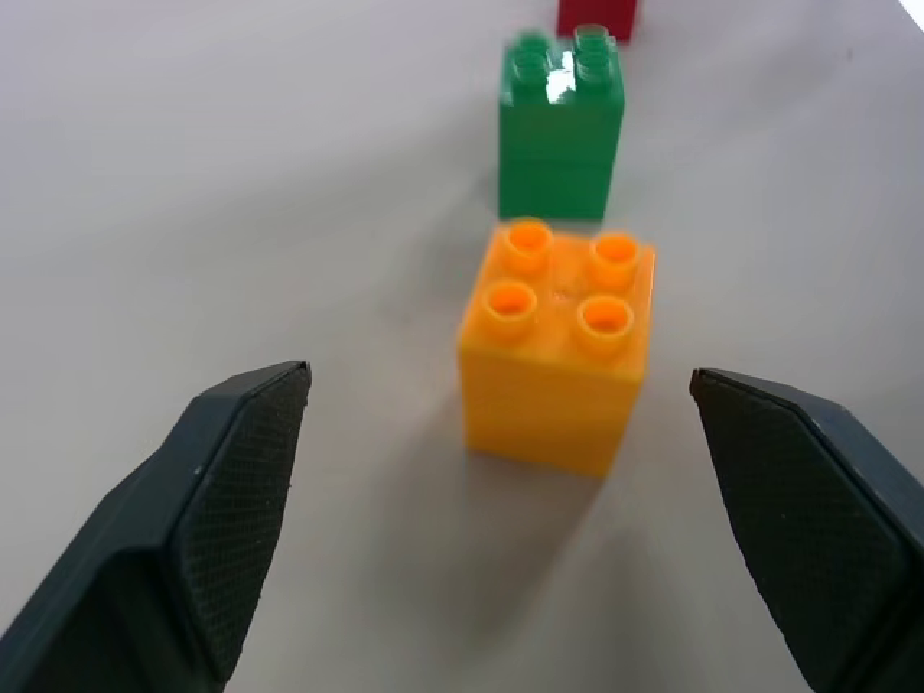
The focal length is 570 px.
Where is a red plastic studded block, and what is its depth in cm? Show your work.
Location: (617, 20)
Endpoints: (558, 21), (635, 21)
Apparent size = 635 − 558 = 77 px
Physical size ≈ 3.1 cm
Distance = focal length × physical size ÷ apparent size = 570 × 3.1 ÷ 77 = 22.9 cm
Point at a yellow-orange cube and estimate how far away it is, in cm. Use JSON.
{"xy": [553, 332], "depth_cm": 10.7}
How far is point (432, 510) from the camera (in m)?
0.121
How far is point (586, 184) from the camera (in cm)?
16.9
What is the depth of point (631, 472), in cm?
12.4
